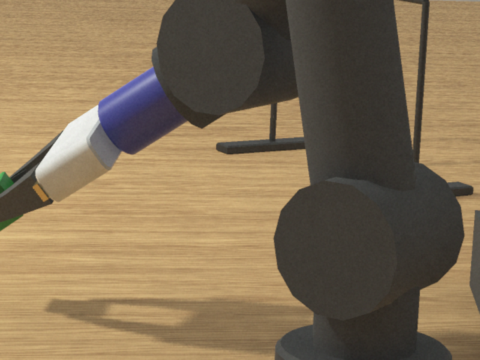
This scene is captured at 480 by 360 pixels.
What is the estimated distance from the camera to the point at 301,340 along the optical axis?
128.1cm

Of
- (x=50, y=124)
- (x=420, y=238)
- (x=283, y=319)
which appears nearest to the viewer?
(x=420, y=238)

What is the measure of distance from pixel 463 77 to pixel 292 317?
1.643 meters

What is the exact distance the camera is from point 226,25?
4.290ft

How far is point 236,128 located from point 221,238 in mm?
676

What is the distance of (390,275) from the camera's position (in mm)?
1185

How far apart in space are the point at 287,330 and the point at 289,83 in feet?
0.733

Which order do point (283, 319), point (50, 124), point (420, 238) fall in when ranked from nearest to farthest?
point (420, 238)
point (283, 319)
point (50, 124)

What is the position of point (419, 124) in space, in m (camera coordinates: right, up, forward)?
(0.214, 0.066, 1.960)

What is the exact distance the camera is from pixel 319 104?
121.6cm

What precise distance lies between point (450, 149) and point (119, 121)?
1008mm

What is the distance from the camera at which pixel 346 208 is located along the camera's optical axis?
119.7 cm

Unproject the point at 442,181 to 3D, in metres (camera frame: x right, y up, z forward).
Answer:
(0.157, -0.001, 1.272)

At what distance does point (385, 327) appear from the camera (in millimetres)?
1230

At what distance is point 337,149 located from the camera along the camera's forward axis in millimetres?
1214

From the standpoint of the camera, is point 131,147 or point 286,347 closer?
point 286,347

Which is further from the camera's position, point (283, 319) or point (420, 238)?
point (283, 319)

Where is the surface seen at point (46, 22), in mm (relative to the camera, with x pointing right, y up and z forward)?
(-425, 348, 3620)

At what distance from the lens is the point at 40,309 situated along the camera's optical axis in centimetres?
145.5

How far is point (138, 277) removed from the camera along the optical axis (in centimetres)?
157.5

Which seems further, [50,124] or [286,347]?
[50,124]

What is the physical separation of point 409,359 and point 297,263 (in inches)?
4.50

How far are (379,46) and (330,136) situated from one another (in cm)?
7.6
